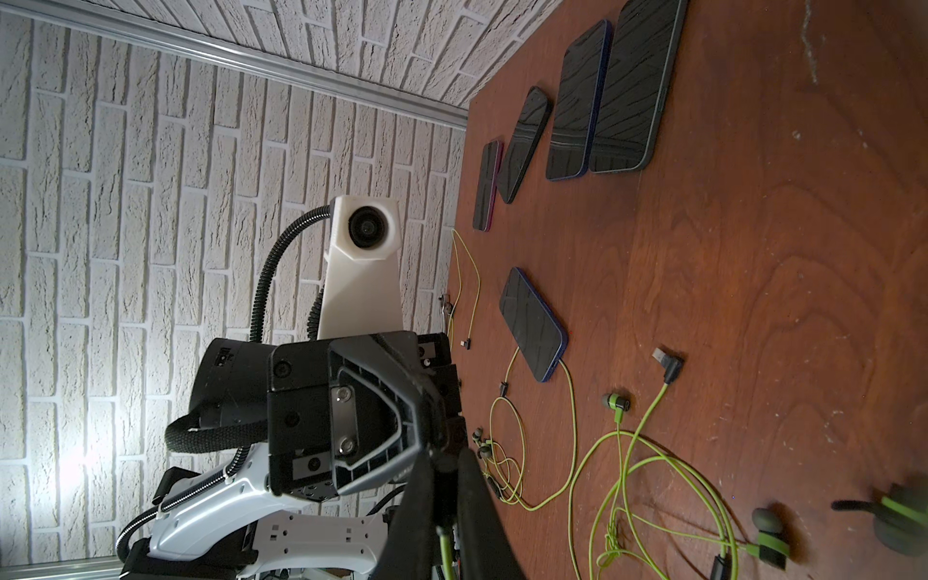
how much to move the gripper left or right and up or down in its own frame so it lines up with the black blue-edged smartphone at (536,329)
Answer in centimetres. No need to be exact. Shift 11 centimetres right and 13 centimetres down.
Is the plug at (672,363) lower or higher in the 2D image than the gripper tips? In the 2D image, the plug at (672,363) appears higher than the gripper tips.
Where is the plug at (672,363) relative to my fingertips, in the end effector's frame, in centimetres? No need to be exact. You'd move 16 centimetres right, 6 centimetres down and 12 centimetres forward.
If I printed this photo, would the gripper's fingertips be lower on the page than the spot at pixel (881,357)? Yes.
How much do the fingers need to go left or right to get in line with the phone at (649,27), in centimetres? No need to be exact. Maybe 17 centimetres right.
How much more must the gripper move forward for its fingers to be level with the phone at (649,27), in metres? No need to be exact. I'd say 0.28 metres.
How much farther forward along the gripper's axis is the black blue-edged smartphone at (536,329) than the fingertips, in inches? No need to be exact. Roughly 11 inches ahead of the tips.
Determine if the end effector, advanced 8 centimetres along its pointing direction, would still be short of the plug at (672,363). Yes.
